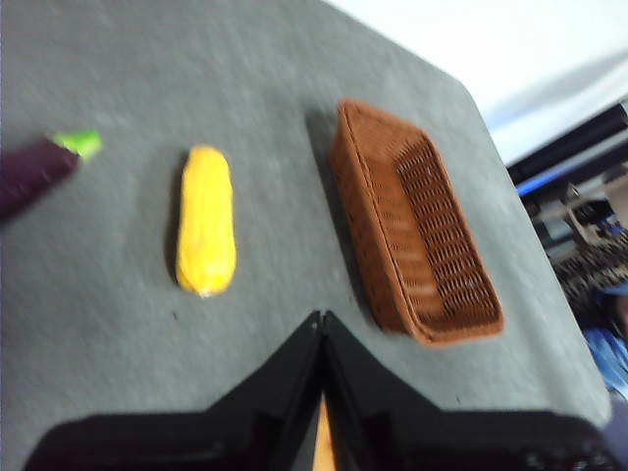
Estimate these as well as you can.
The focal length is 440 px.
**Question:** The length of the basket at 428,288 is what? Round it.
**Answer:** 0.28 meters

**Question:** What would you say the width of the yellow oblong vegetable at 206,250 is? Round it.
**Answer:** 0.04 meters

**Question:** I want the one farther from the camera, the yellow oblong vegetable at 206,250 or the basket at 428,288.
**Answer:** the basket

